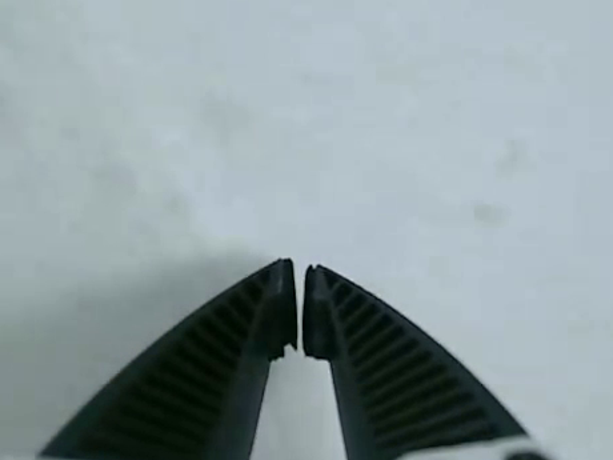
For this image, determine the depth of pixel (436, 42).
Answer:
Roughly 17.3 centimeters.
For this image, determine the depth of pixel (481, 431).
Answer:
Roughly 8.9 centimeters.
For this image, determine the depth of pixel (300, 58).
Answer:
Roughly 16.4 centimeters.
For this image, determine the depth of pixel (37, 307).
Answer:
Roughly 15.5 centimeters.
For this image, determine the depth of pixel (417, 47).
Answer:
Roughly 17.2 centimeters.
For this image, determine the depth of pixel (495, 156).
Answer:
Roughly 17.9 centimeters.
